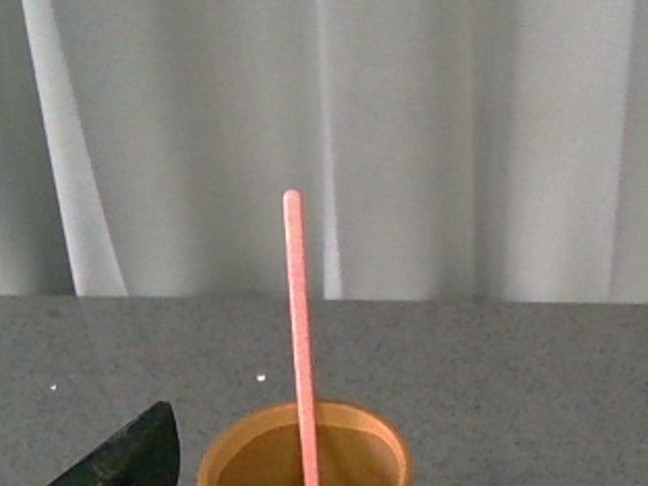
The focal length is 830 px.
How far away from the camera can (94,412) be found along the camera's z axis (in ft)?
1.85

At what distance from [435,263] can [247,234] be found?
154 millimetres

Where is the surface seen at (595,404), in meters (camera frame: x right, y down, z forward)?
(0.177, 0.106, 0.521)

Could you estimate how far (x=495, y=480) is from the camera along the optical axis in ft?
1.55

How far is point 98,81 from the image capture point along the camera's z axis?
0.58 m

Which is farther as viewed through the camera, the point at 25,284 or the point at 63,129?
the point at 25,284

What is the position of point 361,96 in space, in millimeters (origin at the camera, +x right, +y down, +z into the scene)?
(26, -99, 560)

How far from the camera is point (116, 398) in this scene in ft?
1.88

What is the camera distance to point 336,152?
58.6 cm

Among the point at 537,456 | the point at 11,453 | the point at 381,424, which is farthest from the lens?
the point at 11,453

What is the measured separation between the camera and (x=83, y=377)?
59.5 centimetres

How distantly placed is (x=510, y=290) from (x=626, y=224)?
109 mm

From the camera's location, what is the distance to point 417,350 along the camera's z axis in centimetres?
58.9

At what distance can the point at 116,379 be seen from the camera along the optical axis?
0.59 metres

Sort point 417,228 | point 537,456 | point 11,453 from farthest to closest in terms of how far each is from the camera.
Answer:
point 417,228, point 11,453, point 537,456

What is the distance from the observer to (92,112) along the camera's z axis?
589mm

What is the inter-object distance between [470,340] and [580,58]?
0.21 meters

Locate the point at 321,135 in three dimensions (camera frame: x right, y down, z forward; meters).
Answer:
(0.000, -0.076, 0.588)

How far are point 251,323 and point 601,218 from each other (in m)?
0.27

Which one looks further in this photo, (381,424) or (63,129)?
(63,129)

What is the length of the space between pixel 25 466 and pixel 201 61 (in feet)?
0.95

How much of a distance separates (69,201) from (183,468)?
23.3 centimetres
